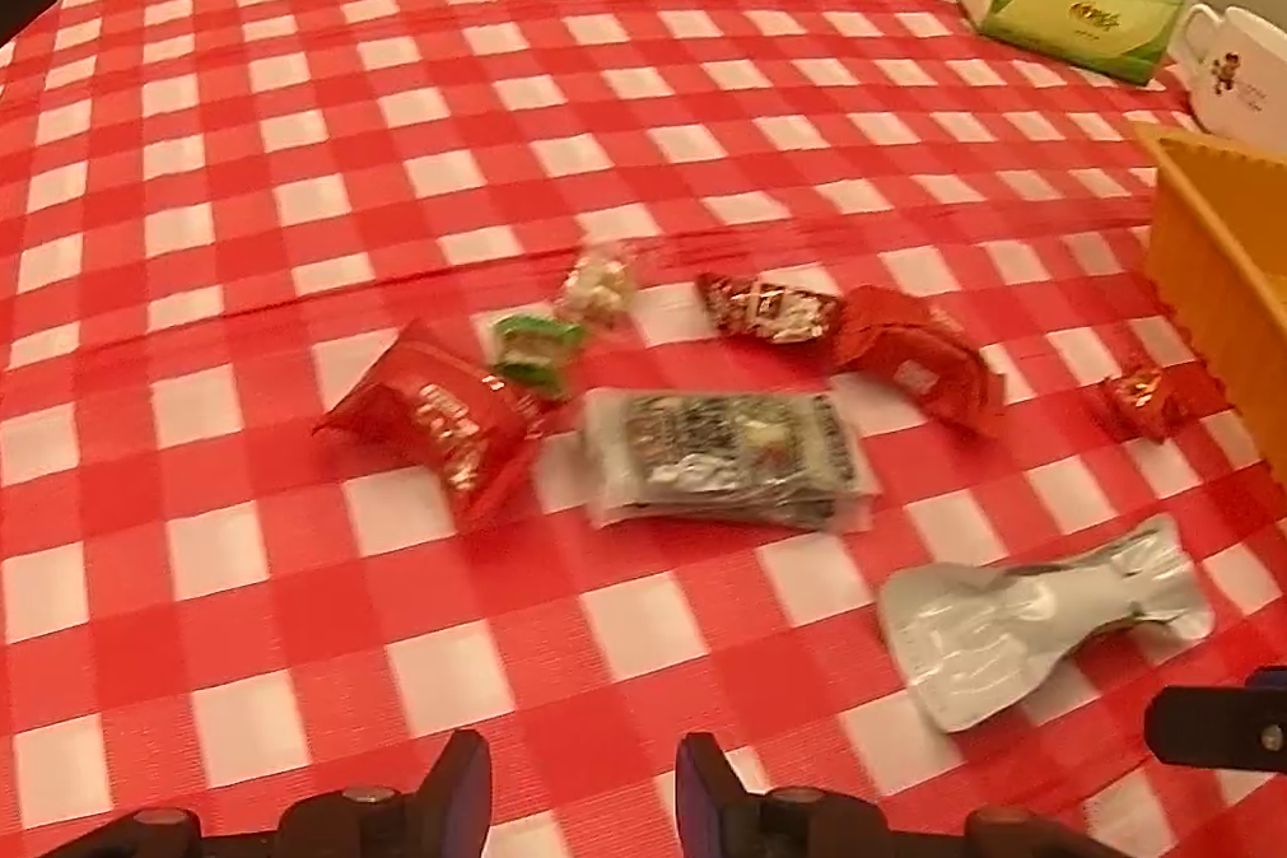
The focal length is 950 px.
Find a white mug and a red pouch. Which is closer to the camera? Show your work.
White mug: pixel (1251, 80), depth ≈ 44.9 cm
Red pouch: pixel (424, 402), depth ≈ 26.3 cm
Depths: 26.3 < 44.9
Closer: red pouch
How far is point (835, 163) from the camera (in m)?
0.402
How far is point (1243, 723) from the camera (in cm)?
16.9
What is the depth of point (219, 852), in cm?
9.2
